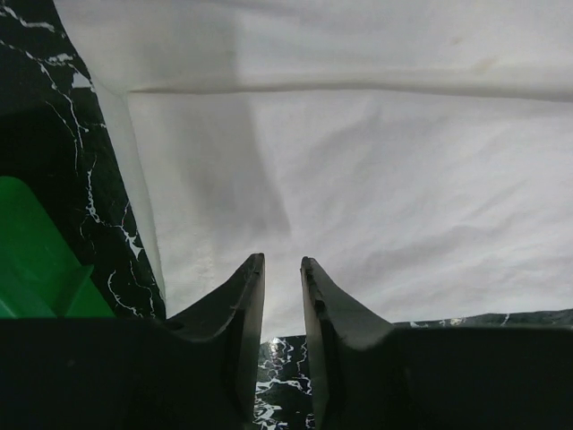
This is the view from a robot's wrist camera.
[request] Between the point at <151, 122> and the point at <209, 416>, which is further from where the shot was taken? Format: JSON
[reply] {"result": "point at <151, 122>"}
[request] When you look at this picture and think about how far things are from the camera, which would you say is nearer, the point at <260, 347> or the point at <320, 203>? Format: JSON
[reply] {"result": "point at <320, 203>"}
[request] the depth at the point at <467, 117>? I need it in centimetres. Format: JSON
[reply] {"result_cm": 16.2}
